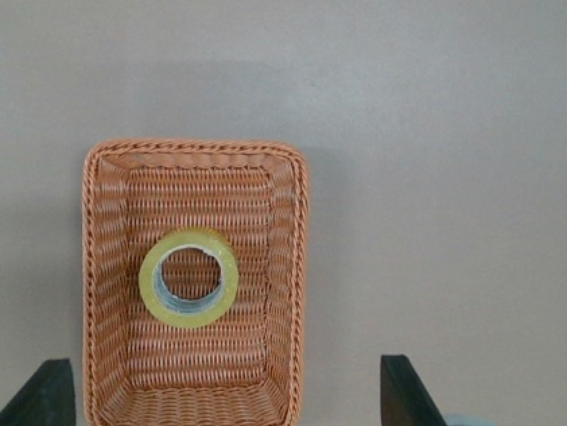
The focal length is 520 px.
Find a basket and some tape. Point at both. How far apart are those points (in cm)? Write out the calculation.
Basket: pixel (224, 379), depth: about 64.6 cm
Tape: pixel (179, 312), depth: about 59.6 cm
Gap in the image plane: about 10.8 cm
Depth gap = 64.6 - 59.6 = 5.0 cm
Total distance = sqrt(gap in the image plane^2 + depth gap^2) = sqrt(10.8^2 + 5.0^2) = 11.9 cm
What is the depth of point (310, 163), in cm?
62.6
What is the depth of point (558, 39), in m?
0.62
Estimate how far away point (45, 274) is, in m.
0.62
